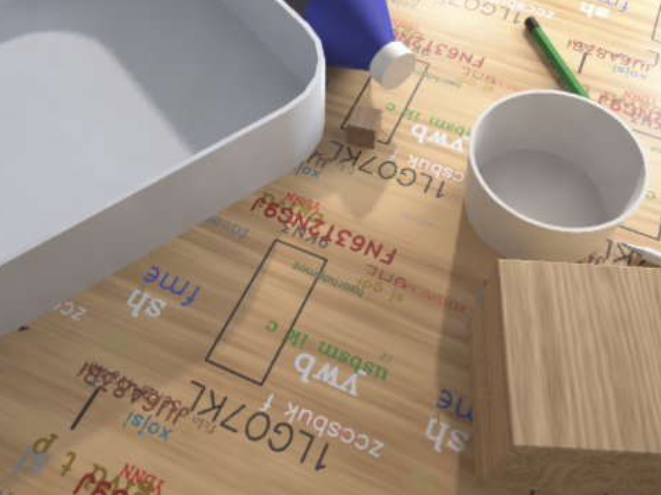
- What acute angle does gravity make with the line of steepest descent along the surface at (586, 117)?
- 6 deg
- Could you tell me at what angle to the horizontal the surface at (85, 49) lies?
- 0 deg
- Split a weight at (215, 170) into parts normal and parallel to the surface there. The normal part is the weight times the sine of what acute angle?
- 0 deg
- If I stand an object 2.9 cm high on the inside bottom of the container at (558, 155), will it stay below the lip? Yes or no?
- Yes
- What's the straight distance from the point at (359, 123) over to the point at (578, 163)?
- 14.8 cm
